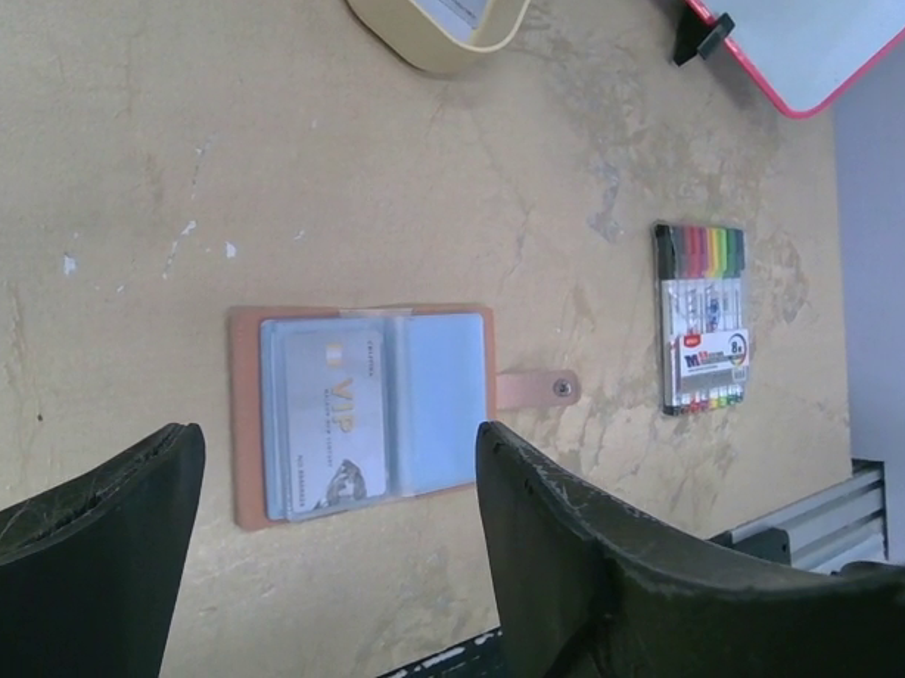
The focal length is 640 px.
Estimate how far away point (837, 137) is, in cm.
63.9
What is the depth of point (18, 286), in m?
0.254
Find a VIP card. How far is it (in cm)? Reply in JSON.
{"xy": [326, 413], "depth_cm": 31.2}
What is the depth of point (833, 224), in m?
0.612
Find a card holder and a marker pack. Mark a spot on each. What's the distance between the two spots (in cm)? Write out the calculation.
Card holder: at (441, 403), depth ≈ 34.9 cm
Marker pack: at (702, 320), depth ≈ 47.3 cm
Difference across the image ≈ 21.5 cm
Depth difference = 47.3 - 34.9 = 12.4 cm
Straight-line distance = sqrt(difference across the image^2 + depth difference^2) = sqrt(21.5^2 + 12.4^2) = 24.8 cm
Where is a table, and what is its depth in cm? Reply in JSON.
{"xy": [31, 192], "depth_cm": 25.7}
